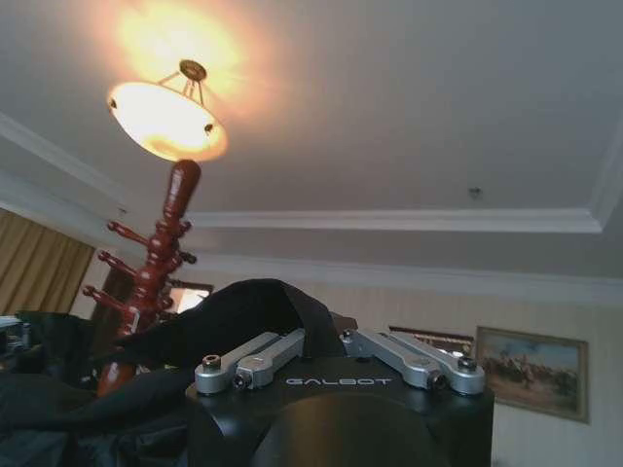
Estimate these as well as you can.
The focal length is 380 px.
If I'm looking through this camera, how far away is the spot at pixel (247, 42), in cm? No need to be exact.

Maybe 174 centimeters.

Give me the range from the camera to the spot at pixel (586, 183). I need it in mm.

Approximately 2175 millimeters.

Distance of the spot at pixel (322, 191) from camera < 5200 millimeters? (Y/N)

Y

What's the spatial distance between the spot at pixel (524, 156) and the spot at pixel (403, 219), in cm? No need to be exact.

My estimate is 107 centimeters.

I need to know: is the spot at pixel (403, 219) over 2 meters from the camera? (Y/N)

Y

